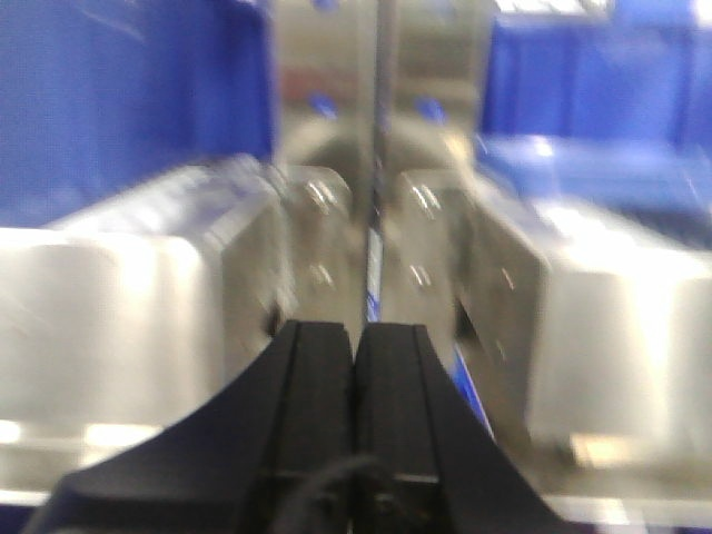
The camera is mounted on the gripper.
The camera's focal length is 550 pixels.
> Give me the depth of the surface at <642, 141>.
66.2 centimeters
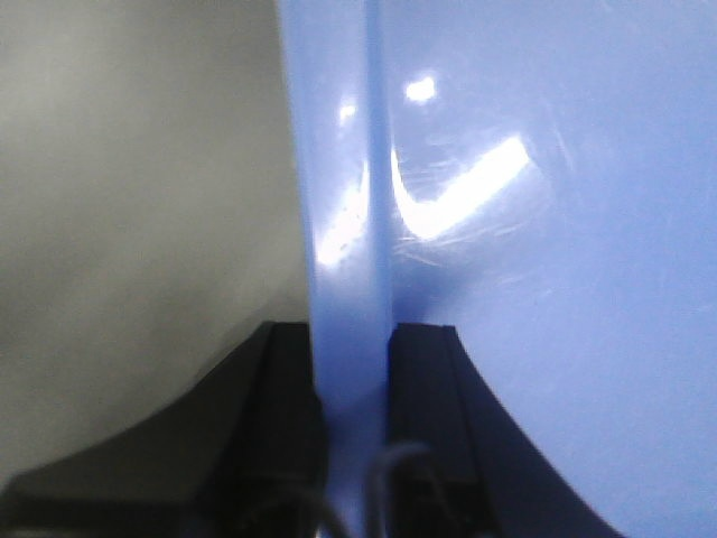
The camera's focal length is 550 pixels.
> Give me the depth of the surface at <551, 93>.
13.6 centimeters
